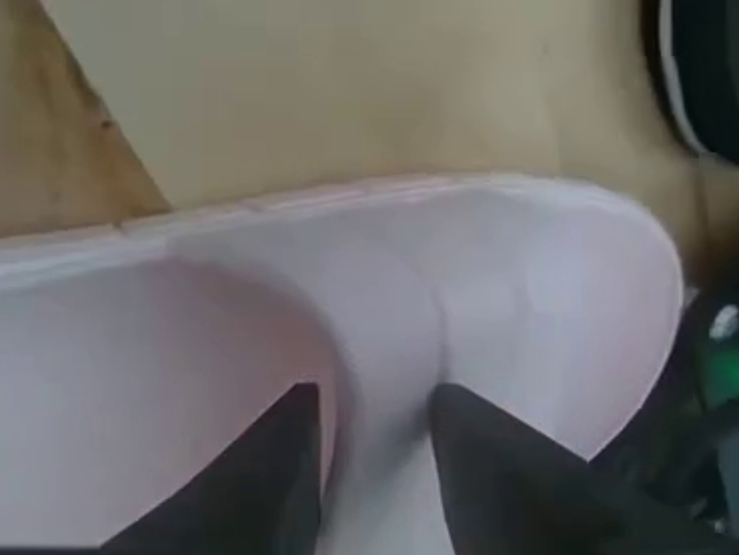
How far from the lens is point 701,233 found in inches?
8.40

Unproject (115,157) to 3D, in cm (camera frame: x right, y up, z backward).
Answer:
(-5.2, 2.4, -13.0)

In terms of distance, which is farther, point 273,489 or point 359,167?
point 359,167

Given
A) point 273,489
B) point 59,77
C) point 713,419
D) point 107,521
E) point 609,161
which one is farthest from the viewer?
point 713,419

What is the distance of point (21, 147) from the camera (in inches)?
4.79

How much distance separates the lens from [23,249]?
11.9 centimetres

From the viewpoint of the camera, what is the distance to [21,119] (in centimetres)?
12.0

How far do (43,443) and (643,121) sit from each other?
0.572 feet

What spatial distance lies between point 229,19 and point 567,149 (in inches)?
3.80

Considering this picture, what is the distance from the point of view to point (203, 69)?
0.434 feet

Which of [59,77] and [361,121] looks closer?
[59,77]

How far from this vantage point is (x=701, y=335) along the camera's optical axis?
7.94 inches

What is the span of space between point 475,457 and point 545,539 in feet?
0.064

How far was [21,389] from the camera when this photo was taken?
0.126 meters

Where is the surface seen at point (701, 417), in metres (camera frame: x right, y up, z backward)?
(0.103, -0.044, -0.209)

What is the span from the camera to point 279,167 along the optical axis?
0.146 m

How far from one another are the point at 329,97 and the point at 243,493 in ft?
0.332

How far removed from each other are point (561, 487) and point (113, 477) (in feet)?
0.346

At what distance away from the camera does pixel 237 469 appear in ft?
0.237

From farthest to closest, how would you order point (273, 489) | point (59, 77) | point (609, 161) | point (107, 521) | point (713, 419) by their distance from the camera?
1. point (713, 419)
2. point (609, 161)
3. point (107, 521)
4. point (59, 77)
5. point (273, 489)

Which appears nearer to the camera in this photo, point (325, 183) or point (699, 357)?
point (325, 183)

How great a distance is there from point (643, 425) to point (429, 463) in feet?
0.339

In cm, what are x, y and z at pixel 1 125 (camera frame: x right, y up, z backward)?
(-7.0, 2.9, -11.9)
